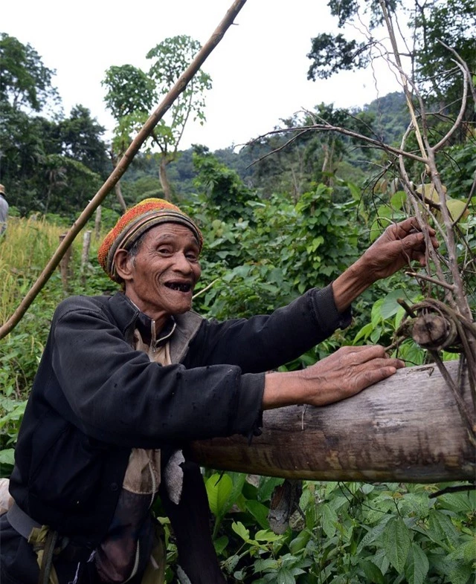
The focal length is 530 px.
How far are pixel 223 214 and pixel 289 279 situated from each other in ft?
12.6

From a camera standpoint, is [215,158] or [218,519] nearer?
[218,519]

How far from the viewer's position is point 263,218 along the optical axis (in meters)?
7.48

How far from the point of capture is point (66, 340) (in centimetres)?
144

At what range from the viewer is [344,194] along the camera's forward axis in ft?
60.4

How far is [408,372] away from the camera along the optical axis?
1.24 metres

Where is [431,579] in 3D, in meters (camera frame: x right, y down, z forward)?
(0.71, 1.06, 1.97)

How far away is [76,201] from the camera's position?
2667 centimetres

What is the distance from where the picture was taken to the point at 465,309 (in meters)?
1.27

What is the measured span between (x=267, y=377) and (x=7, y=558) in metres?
1.08

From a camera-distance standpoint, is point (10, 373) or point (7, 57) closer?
point (10, 373)

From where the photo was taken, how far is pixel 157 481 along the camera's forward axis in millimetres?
1693

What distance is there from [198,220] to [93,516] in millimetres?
6848

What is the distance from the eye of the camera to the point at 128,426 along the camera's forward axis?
49.4 inches

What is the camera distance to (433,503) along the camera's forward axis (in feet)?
6.75

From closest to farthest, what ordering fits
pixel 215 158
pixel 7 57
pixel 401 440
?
1. pixel 401 440
2. pixel 215 158
3. pixel 7 57

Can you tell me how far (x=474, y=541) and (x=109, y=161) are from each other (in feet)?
112

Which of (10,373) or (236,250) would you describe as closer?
(10,373)

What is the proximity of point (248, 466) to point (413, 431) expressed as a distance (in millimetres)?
617

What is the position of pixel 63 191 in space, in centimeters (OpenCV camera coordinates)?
(-849, -491, 2602)

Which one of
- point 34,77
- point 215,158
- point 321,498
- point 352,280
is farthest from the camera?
point 34,77

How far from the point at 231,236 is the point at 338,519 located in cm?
507

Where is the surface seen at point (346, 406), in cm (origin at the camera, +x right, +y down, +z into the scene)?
(26, 27, 127)
